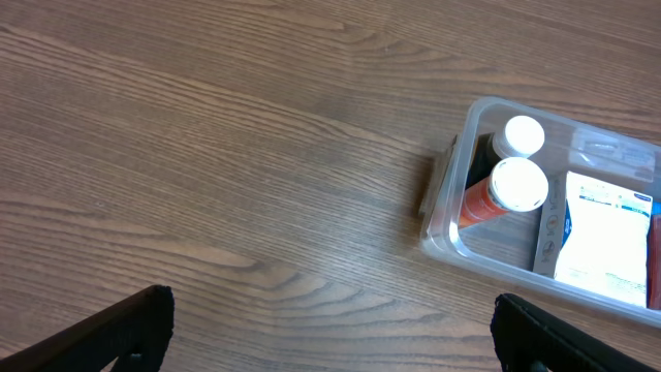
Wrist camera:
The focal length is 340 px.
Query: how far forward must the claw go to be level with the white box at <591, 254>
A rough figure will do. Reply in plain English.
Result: Depth-wise, along the approach, the white box at <591, 254> lies in front of the fingers by 17cm.
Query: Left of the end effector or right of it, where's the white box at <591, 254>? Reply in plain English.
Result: In the photo, the white box at <591, 254> is found to the right of the gripper.
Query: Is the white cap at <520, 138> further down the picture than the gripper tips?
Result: No.
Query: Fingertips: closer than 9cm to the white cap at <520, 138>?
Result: No
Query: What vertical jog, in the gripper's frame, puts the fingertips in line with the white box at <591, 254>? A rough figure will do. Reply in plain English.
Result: The up/down move of the end effector in its own frame that lines it up with the white box at <591, 254> is 11cm down.
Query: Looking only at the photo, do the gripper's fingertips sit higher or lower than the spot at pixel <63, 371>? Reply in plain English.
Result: The gripper's fingertips are higher in the photo.
